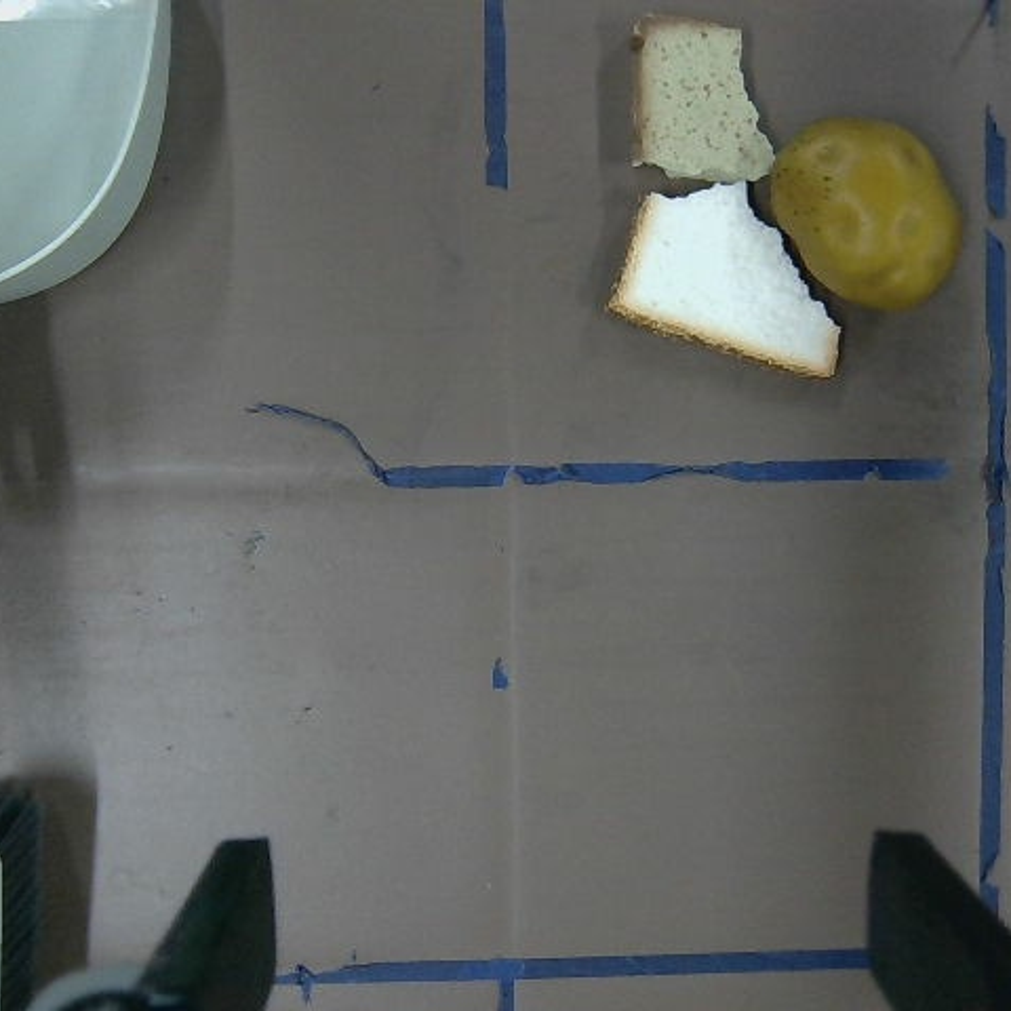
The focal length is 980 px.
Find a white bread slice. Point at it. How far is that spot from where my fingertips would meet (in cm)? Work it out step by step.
Where the fingertips would meet: at (567, 858), depth ≈ 16.0 cm
White bread slice: at (712, 279), depth ≈ 44.7 cm
Ahead = object depth − fingertip depth = 44.7 − 16.0 = 28.7 cm
Right of the fingertips ≈ 8.7 cm
Down from the fingertips ≈ -16.1 cm
Total distance = √(ahead² + right² + down²) = √(28.7² + 8.7² + (-16.1)²) = 34.0 cm
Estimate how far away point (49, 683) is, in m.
0.462
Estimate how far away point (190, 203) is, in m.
0.454
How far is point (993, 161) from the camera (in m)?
0.463
